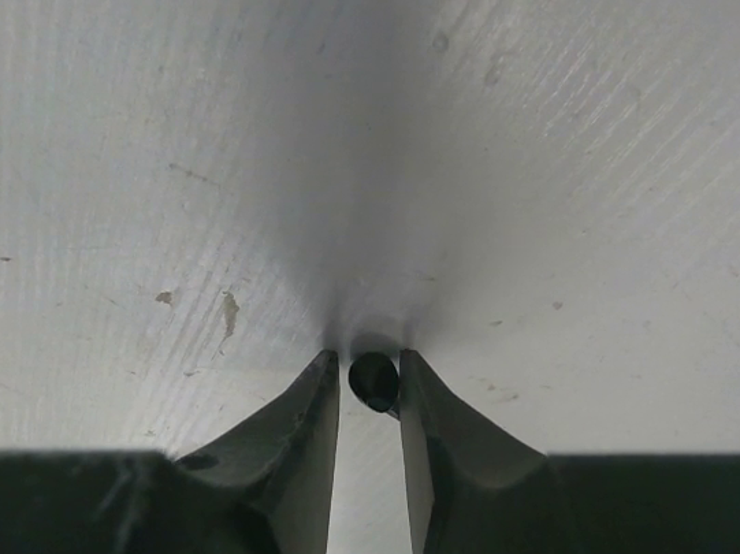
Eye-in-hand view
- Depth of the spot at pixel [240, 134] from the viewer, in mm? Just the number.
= 106
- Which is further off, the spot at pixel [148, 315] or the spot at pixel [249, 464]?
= spot at pixel [148, 315]
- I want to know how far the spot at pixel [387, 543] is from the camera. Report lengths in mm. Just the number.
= 235
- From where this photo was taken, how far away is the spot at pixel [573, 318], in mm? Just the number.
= 145
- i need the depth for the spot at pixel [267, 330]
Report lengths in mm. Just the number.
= 141
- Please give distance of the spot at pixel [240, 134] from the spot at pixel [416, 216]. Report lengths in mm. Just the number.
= 42
